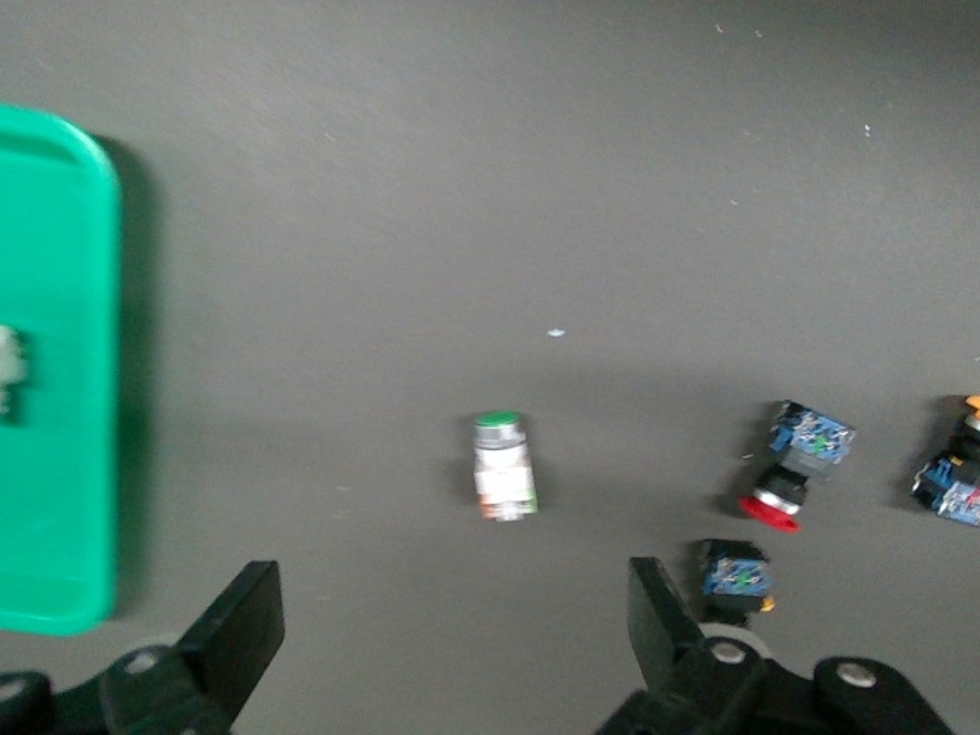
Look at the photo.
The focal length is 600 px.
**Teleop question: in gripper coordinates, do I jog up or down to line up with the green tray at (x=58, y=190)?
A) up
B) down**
A

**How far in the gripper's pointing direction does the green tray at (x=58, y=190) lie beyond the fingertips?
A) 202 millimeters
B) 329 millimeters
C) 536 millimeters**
A

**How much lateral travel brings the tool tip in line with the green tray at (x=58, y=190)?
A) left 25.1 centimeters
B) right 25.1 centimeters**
A

